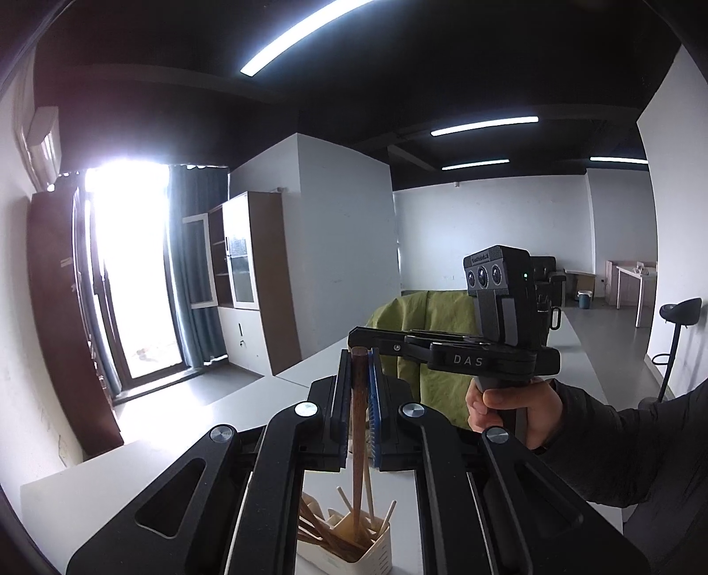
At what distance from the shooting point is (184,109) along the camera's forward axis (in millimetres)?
1890

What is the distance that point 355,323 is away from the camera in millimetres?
3035

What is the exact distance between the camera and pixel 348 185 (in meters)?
2.92

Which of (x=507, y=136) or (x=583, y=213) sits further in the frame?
(x=583, y=213)

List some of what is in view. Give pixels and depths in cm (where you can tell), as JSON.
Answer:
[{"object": "dark brown wooden utensil handle", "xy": [359, 419]}, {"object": "white table", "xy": [155, 450], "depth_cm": 49.6}, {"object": "green cloth", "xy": [436, 391], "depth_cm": 56.2}, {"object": "cream utensil holder", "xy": [354, 550]}]

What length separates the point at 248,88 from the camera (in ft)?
5.95

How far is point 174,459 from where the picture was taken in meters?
0.48

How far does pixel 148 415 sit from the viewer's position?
1689 mm

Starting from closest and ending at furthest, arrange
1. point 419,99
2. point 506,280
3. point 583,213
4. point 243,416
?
point 506,280 < point 243,416 < point 419,99 < point 583,213

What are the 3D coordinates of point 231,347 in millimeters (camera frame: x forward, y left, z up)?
(2808, 1433, -629)

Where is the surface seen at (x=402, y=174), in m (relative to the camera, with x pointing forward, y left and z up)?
(5.310, -0.935, 2.457)

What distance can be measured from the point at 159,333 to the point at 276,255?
181.7 centimetres

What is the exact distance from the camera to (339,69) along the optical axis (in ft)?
5.93

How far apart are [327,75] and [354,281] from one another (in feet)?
7.13

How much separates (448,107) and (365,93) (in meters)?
0.84

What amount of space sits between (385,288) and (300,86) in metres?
2.59

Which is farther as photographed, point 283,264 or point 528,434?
point 283,264

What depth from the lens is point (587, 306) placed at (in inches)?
134.00
